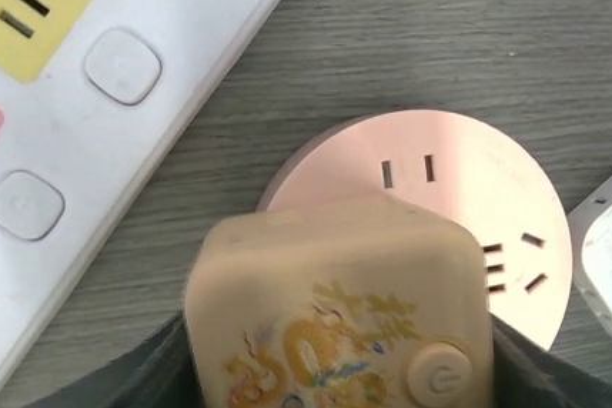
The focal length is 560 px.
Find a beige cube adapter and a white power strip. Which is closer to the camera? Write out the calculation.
Beige cube adapter: pixel (340, 321), depth ~ 9.6 cm
White power strip: pixel (70, 34), depth ~ 13.2 cm
Comparison: 9.6 < 13.2
Answer: beige cube adapter
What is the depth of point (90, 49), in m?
0.133
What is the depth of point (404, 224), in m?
0.102
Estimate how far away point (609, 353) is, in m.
0.223
